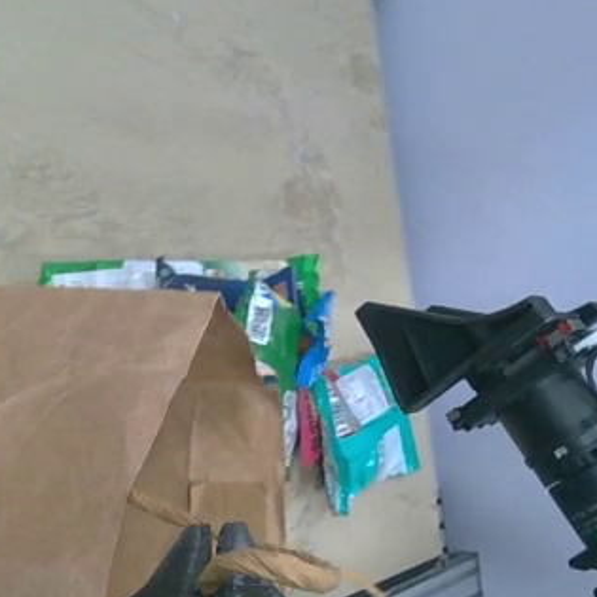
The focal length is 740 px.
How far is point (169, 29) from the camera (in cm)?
64.4
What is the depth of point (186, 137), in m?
0.65
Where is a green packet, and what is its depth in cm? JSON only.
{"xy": [368, 433], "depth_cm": 71.1}
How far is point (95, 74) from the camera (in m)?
0.59
